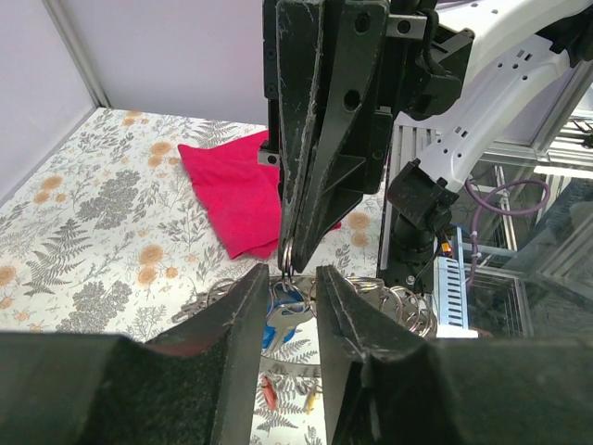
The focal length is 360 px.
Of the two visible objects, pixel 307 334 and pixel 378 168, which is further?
pixel 307 334

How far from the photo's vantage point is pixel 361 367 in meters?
0.051

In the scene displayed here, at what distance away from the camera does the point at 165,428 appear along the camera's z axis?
0.150 feet

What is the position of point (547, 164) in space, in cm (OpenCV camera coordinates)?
(50.0, -12.7, 71.7)

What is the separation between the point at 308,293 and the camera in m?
0.159

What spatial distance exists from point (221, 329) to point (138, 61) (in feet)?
2.981

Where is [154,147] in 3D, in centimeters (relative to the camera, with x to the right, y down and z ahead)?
(-31.1, -17.1, 77.2)

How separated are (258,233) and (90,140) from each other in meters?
0.497

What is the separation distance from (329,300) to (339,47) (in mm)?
115

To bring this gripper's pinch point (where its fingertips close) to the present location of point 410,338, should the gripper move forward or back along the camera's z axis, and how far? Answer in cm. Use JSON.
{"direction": "back", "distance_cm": 7.5}

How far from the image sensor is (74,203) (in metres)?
0.675

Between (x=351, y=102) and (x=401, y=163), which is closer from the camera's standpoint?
(x=351, y=102)

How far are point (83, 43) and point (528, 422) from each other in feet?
3.370

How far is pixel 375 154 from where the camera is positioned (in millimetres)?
201

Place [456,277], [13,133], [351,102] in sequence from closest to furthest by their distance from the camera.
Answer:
[351,102] → [456,277] → [13,133]

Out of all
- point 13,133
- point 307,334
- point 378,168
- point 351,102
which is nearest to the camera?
point 351,102

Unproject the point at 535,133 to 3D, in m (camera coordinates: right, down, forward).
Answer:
(0.488, -0.193, 0.735)

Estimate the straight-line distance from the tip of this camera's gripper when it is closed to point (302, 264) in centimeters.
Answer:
1.0

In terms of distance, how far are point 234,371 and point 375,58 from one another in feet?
0.467

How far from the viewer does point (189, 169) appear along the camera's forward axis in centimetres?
69.6

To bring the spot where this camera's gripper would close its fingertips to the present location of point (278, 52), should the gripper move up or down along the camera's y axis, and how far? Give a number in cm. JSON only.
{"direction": "up", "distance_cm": 9.9}

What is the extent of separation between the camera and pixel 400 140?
77.0cm

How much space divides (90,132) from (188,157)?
0.968 ft

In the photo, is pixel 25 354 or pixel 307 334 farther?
pixel 307 334

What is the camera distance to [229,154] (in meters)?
0.724

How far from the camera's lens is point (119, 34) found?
2.546 ft

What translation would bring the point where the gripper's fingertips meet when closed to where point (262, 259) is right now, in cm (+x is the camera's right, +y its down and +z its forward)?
(-5.5, 3.3, 43.6)
